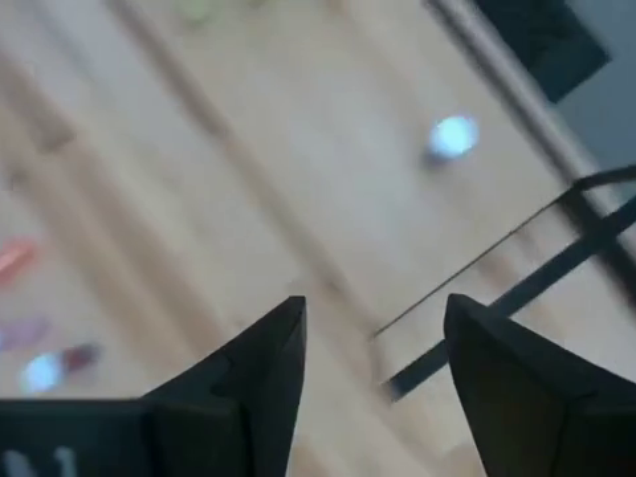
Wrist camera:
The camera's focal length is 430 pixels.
Input: What distance is the red bottle at (x=3, y=264) from the camera at? Measure in meters. Format: JSON
Output: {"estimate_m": 0.414}
Input: Find which of the spot at pixel (x=88, y=57) and the spot at pixel (x=259, y=387) lies farther from the camera. Format: JSON
Output: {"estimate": "spot at pixel (x=88, y=57)"}
Input: How far back from the lens is the spot at pixel (x=394, y=51)? Measure in meters. Format: JSON
Output: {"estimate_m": 0.349}
Input: What's the camera's distance to the spot at pixel (x=272, y=179)? Measure in meters. Format: JSON
Output: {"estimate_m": 0.356}
Input: How far from the camera would you say the spot at pixel (x=74, y=101) is? Measure in meters. Format: JSON
Output: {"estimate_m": 0.412}
Input: Using depth, how far is the spot at pixel (x=88, y=57) from the red bottle at (x=3, y=264)? Measure in meters. Format: JSON
Output: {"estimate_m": 0.211}
